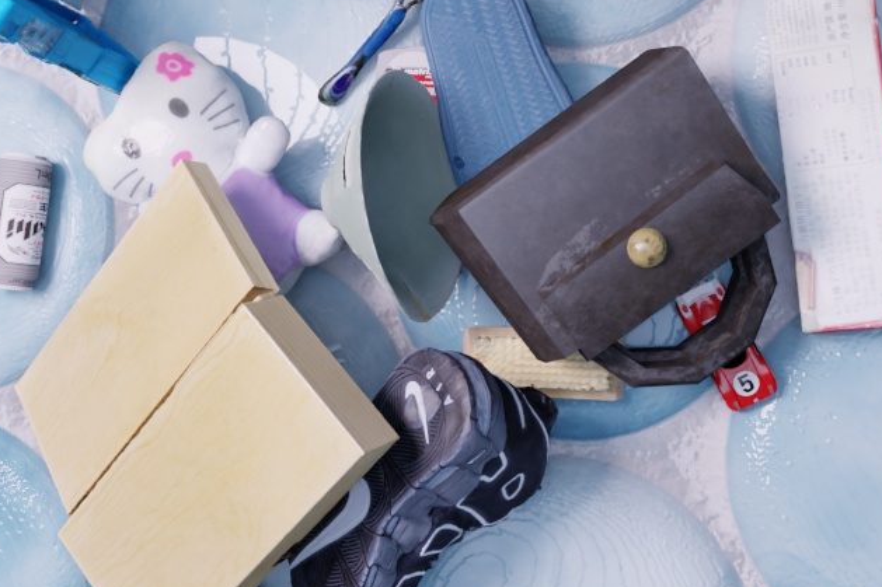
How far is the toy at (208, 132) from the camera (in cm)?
96.6
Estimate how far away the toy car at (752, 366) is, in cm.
90.4
